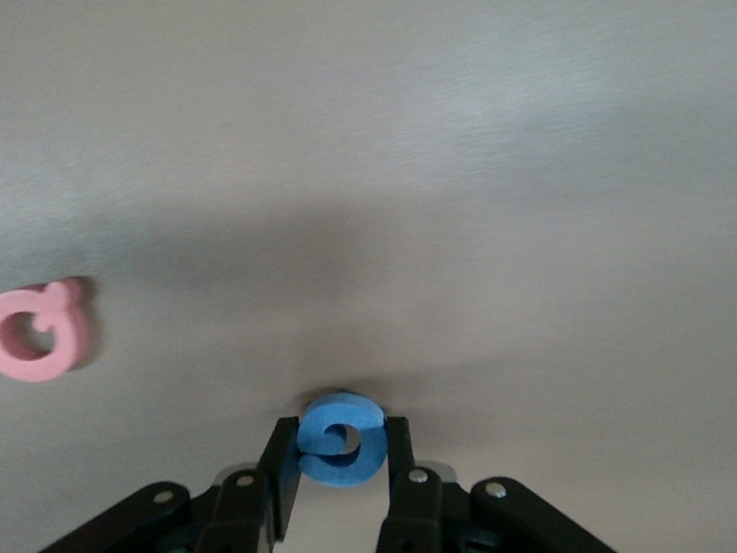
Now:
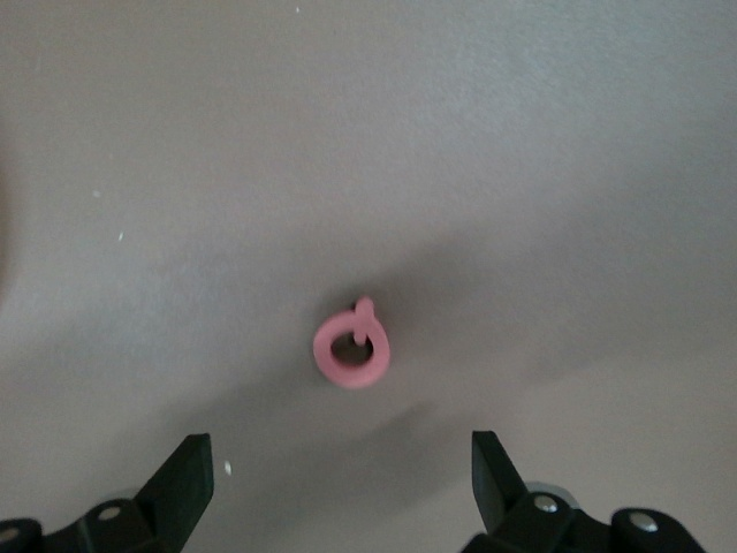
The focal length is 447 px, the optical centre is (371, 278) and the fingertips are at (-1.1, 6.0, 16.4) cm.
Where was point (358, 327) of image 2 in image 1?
[44, 312]
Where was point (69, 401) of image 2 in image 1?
out of view
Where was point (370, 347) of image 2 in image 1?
[53, 337]
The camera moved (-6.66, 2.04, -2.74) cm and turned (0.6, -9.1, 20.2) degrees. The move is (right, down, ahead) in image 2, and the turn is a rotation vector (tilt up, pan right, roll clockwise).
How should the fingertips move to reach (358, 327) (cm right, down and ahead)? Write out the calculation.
In image 1: (44, 312)
Lens distortion: small
Without the rotation = (44, 312) rotated by (-0.6, 9.1, -20.2) degrees = (169, 403)
Shift in x = 169 - 358 = -189 px
Pixels from centre = 169 - 371 = -202 px
Depth = (focal length * move right - pixels from centre * move ahead) / shift = (447 * (-6.66) - (-202) * (-2.74)) / (-189) = (-2977.02 - 553.48) / (-189) = -3530.5 / (-189) = 18.7 cm
Right of the camera = (x - centre x) * depth / focal length = (358 - 371) * 18.7 / 447 = -0.5 cm
Down from the camera = (y - centre y) * depth / focal length = (327 - 278) * 18.7 / 447 = 2.0 cm
Offset = (right, down, depth) - fingertips = (-0.5, 2.0, 18.7) - (-1.1, 6.0, 16.4) = (0.6, -4.0, 2.3) cm
Between the fingers? no
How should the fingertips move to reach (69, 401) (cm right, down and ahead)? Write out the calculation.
In image 1: out of view, so can't triangulate
Depth ≈ 21.0 cm
Right of the camera ≈ -14.3 cm
Down from the camera ≈ 5.9 cm
Offset = (right, down, depth) - fingertips = (-14.3, 5.9, 21.0) - (-1.1, 6.0, 16.4) = (-13.2, -0.1, 4.6) cm
Between the fingers? no
